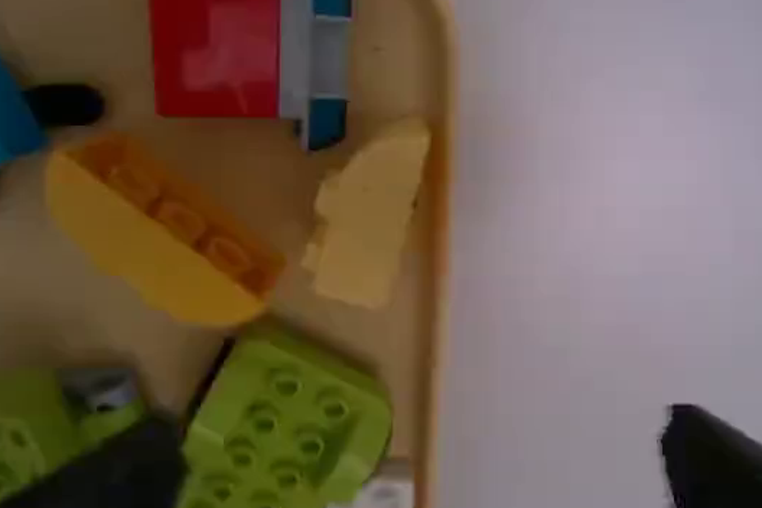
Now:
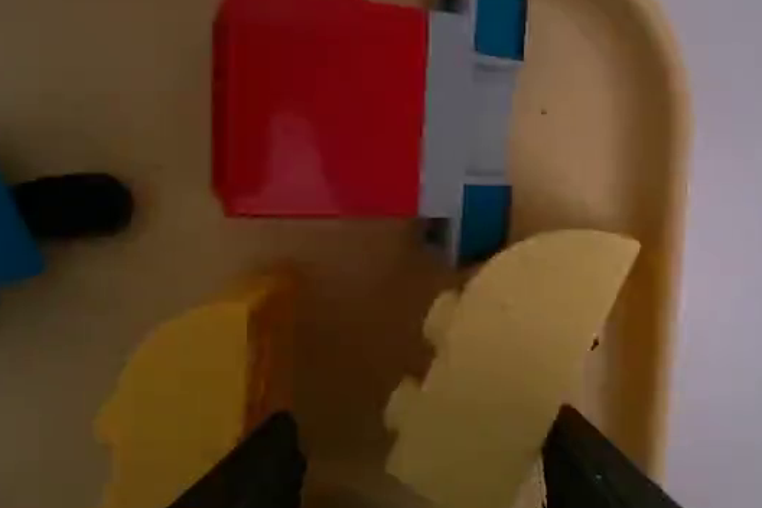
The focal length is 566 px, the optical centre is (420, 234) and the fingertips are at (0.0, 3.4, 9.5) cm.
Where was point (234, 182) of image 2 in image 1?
[164, 96]
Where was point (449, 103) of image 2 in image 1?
[296, 47]
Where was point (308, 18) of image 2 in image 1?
out of view
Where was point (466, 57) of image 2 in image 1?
[307, 16]
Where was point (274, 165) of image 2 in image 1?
[188, 85]
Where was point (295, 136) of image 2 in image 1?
[199, 67]
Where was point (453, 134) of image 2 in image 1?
[300, 67]
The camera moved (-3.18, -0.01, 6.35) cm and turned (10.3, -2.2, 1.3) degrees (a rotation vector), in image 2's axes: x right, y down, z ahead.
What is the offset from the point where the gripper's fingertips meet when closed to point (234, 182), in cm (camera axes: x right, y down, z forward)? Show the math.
Match in image 1: (164, 96)
Lens distortion: small, but the point shifts too little to triangulate reliably
Depth ~ 8.0 cm
Right of the camera = (x - centre x) * depth / focal length = (234 - 420) * 8.0 / 566 = -2.6 cm
Down from the camera = (y - centre y) * depth / focal length = (182 - 234) * 8.0 / 566 = -0.7 cm
Offset = (right, down, depth) - fingertips = (-2.6, -0.7, 8.0) - (0.0, 3.4, 9.5) = (-2.6, -4.1, -1.5) cm
Between the fingers? no
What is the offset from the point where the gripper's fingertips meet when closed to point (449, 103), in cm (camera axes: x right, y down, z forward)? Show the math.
Match in image 1: (296, 47)
Lens distortion: small
Without the rotation = (296, 47) rotated by (-10.3, 2.2, -1.3) degrees = (320, 158)
Shift in x = 320 - 449 = -129 px
Pixels from centre = 320 - 420 = -100 px
Depth = (focal length * move right - pixels from centre * move ahead) / shift = (566 * (-3.18) - (-100) * 6.35) / (-129) = (-1799.88 - (-635)) / (-129) = -1164.88 / (-129) = 9.0 cm
Right of the camera = (x - centre x) * depth / focal length = (449 - 420) * 9.0 / 566 = 0.5 cm
Down from the camera = (y - centre y) * depth / focal length = (103 - 234) * 9.0 / 566 = -2.1 cm
Offset = (right, down, depth) - fingertips = (0.5, -2.1, 9.0) - (0.0, 3.4, 9.5) = (0.5, -5.5, -0.5) cm
Between the fingers? no
